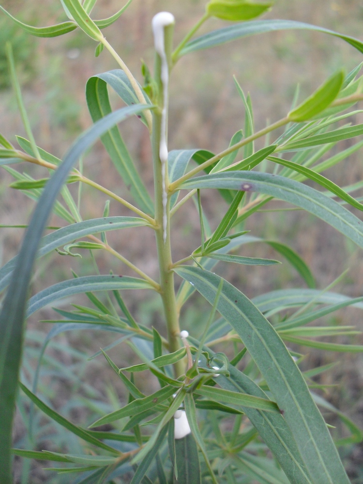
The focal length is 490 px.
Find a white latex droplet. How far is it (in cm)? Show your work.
Pixel: (181, 425)
Edges: (180, 438), (181, 410)
Size in the image = √((181 − 180)² + (438 − 410)²) = 28 px
Physical size ≈ 1.1 cm
Depth = focal length × physical size ÷ size in the image = 490 × 1.1 ÷ 28 = 19.2 cm
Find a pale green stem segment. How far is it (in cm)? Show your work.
Pixel: (160, 183)
Edges: (157, 15), (177, 375)
Size in the image = √((177 − 157)² + (375 − 15)²) = 361 px
Physical size ≈ 13.1 cm
Depth = focal length × physical size ÷ size in the image = 490 × 13.1 ÷ 361 = 17.8 cm
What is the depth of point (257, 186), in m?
0.17
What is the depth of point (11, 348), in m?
0.12
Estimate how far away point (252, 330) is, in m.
0.17
